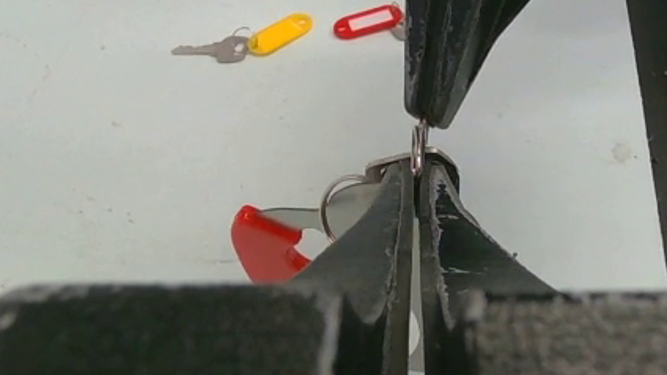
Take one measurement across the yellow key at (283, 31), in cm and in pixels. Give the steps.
Actual size ~ 4.9 cm
Edges: (249, 50), (310, 18)
Size in the image = sqrt((310 - 249)**2 + (50 - 18)**2) = 69 px
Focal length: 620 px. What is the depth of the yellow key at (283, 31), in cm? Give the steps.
Distance = focal length * actual size / size in the image = 620 * 4.9 / 69 = 44.0 cm
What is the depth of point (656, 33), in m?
0.426
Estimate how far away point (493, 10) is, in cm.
15.7
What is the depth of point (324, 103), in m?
0.386
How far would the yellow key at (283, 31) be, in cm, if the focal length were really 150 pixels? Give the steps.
Distance = focal length * actual size / size in the image = 150 * 4.9 / 69 = 10.7 cm
